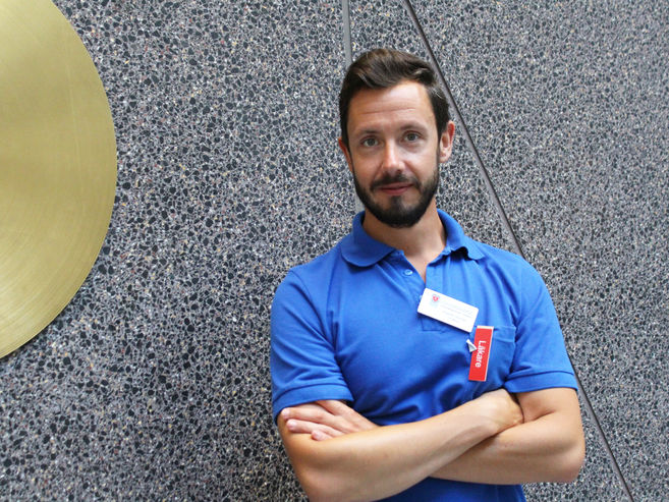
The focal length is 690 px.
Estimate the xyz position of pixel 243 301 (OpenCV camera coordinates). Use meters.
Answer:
(-0.18, 0.10, 1.39)

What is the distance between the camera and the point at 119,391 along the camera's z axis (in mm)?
1254

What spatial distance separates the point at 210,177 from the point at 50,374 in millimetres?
472

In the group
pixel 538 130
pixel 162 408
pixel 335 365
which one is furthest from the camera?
pixel 538 130

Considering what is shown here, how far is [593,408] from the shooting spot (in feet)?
6.04

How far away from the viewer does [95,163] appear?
123 centimetres

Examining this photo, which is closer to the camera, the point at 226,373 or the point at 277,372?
the point at 277,372

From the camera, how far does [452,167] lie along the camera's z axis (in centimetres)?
168

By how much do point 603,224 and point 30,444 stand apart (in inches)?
59.6

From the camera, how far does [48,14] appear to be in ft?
3.89

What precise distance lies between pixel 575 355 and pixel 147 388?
1129 millimetres

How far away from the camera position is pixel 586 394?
1831 millimetres

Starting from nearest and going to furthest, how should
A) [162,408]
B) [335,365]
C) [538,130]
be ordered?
[335,365] → [162,408] → [538,130]

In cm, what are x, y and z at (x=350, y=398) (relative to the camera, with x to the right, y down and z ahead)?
(2, 23, 106)

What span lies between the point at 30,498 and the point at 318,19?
111 centimetres

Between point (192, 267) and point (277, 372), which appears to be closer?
point (277, 372)

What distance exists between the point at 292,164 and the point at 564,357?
67 centimetres

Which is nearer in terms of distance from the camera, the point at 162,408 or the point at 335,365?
the point at 335,365

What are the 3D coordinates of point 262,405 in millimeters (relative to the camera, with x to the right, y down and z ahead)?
(-148, 317, 1404)

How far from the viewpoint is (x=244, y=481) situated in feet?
4.50

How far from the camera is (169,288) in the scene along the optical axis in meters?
1.31

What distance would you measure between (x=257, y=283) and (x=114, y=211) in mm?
318

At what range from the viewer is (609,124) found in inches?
75.9
